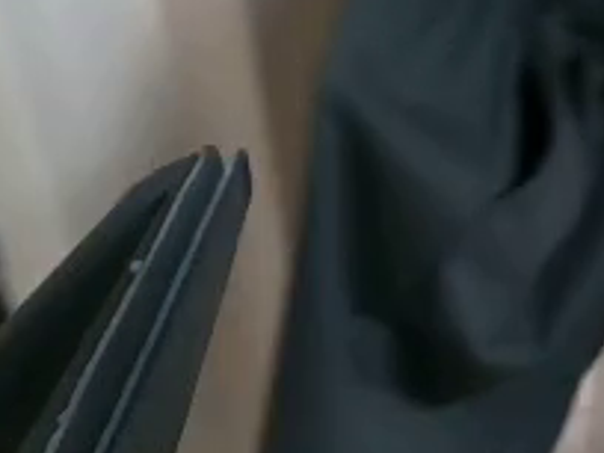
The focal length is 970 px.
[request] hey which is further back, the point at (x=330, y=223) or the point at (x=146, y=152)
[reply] The point at (x=146, y=152)
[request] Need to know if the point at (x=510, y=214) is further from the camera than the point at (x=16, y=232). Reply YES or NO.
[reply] NO
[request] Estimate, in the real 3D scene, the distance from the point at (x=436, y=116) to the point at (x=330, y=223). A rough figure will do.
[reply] 7 cm
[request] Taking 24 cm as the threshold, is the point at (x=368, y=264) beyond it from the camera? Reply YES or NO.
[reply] YES
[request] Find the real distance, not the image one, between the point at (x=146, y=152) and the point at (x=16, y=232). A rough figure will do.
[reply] 15 cm
